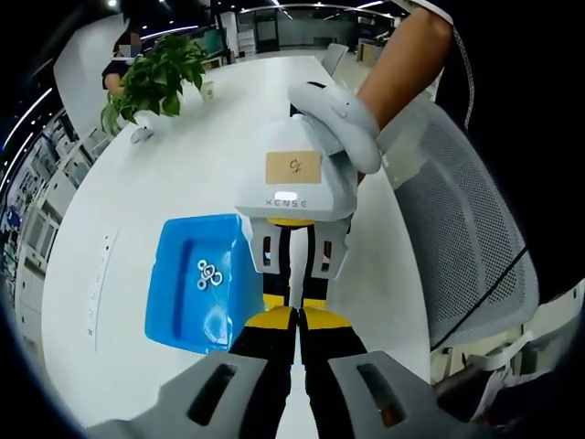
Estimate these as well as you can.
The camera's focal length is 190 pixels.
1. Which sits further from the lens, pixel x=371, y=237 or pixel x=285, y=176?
pixel x=371, y=237
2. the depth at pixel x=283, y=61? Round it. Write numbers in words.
one hundred two centimetres
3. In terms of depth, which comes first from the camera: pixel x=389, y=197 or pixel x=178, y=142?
pixel x=389, y=197
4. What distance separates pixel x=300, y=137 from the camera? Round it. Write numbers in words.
nine centimetres
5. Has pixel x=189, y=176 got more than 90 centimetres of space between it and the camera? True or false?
false
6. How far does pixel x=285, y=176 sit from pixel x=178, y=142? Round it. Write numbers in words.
fifty-four centimetres
